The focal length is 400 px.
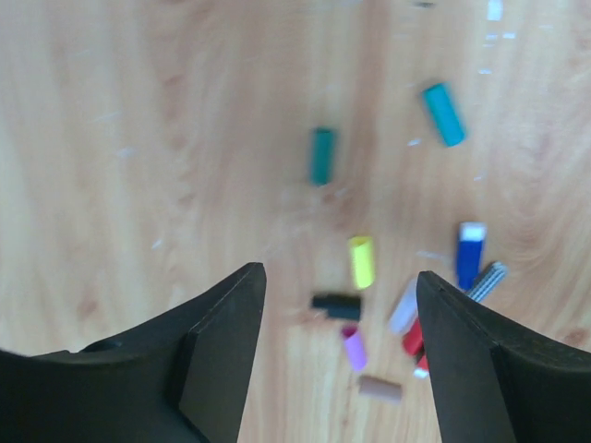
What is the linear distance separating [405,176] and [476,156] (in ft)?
0.126

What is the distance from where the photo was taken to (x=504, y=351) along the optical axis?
0.069 m

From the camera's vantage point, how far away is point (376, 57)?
19.5cm

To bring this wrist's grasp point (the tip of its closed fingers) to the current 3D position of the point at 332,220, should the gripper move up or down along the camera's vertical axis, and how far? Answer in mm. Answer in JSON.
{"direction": "up", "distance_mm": 21}

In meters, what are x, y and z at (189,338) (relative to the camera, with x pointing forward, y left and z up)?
(0.083, 0.021, -0.024)

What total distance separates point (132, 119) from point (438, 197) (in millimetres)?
183

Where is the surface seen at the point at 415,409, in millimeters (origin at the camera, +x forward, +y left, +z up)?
(288, -90, -141)

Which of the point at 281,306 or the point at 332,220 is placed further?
the point at 281,306

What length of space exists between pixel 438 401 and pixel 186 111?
198mm

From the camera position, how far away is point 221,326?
0.100m

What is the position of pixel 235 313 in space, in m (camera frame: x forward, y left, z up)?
(0.112, 0.016, -0.025)

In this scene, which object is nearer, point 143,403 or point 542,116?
point 143,403

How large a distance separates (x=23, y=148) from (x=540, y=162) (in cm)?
31.3

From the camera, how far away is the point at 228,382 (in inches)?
4.20

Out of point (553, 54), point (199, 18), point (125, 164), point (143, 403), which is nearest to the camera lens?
point (143, 403)

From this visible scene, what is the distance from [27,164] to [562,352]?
0.317 metres

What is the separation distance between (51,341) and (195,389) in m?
0.338

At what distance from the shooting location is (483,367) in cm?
7.4

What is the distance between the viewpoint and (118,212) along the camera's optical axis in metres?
0.280

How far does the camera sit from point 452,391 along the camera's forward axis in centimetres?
9.5

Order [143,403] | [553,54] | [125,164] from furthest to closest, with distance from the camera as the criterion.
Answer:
[125,164] > [553,54] > [143,403]

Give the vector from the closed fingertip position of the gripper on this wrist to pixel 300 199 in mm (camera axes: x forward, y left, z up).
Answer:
(91, 13, 33)

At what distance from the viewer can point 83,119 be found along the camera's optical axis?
0.255 meters

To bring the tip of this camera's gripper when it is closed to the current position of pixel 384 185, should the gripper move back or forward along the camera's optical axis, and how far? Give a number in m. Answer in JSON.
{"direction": "forward", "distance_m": 0.073}

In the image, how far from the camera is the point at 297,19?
19.8cm

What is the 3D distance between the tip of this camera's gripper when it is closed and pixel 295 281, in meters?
0.120

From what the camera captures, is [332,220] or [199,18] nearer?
[199,18]
